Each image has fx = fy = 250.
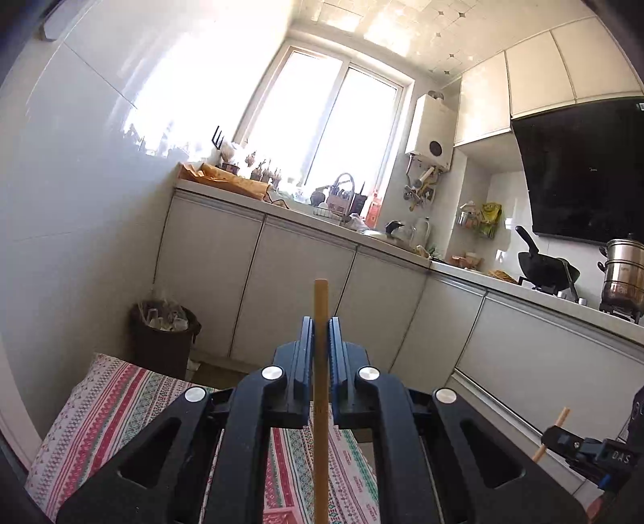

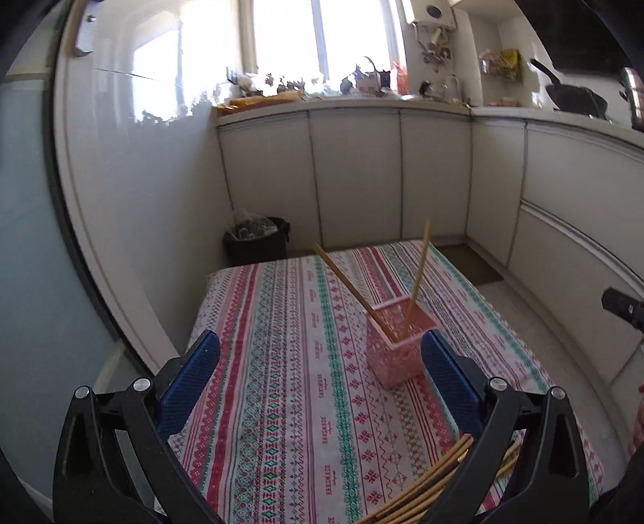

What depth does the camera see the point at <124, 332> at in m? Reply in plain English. 0.234 m, roughly.
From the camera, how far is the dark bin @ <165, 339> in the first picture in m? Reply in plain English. About 0.660 m.
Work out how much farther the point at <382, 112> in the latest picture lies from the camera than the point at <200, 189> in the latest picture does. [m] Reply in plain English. Approximately 0.149 m.
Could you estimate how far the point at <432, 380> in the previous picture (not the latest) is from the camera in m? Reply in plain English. Close to 0.885 m.
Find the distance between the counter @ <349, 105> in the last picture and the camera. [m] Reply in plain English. 0.877 m from the camera.
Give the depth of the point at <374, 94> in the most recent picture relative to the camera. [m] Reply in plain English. It's about 1.203 m away.
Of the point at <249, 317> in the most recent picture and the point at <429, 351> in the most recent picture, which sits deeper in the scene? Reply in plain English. Probably the point at <249, 317> in the most recent picture.
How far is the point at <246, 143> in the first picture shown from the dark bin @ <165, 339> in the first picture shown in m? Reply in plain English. About 1.305 m.
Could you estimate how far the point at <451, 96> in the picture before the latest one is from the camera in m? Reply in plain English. Maybe 1.453 m.
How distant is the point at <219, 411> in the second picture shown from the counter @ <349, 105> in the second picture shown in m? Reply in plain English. The distance is about 1.083 m.
